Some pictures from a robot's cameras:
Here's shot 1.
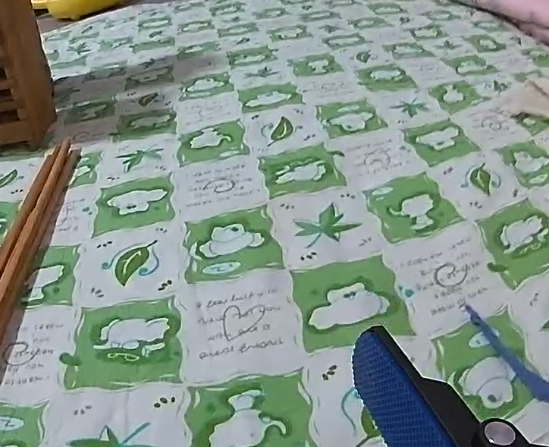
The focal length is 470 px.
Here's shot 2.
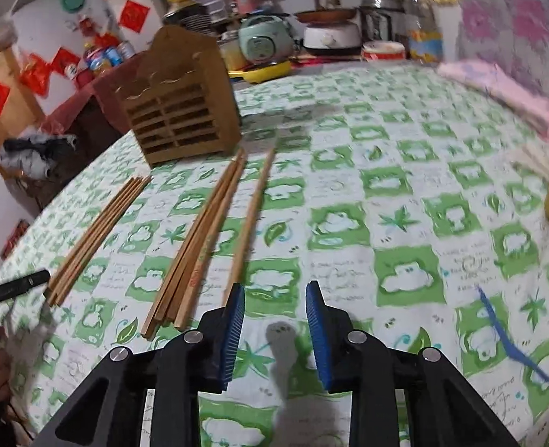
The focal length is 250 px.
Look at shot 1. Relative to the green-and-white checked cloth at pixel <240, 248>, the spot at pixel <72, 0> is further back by 0.423 metres.
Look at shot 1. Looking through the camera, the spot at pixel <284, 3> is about 0.553 metres away.
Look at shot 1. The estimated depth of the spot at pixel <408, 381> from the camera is 0.095 metres.
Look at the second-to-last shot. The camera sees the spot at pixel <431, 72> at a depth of 0.359 metres.
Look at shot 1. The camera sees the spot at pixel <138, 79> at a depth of 0.392 metres.
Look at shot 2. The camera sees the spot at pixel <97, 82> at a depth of 1.186 metres.
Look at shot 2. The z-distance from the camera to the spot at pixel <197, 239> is 0.198 metres.
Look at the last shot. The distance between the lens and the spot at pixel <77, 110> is 1.256 metres.
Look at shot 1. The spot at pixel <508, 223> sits 0.217 metres from the camera.
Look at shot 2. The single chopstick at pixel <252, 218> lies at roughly 0.206 metres from the camera.
